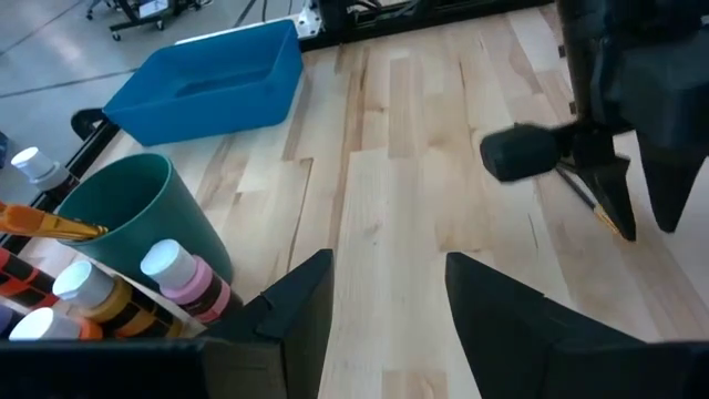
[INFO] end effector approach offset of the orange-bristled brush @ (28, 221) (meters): 0.08
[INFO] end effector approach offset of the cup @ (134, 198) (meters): 0.18
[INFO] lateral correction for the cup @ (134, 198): left
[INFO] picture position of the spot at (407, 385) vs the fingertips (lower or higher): lower
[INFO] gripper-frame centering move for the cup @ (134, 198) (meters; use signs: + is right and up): (-0.19, -0.04)
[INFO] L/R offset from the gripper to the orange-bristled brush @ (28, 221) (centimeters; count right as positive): -19
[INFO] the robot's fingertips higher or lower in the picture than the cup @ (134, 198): lower
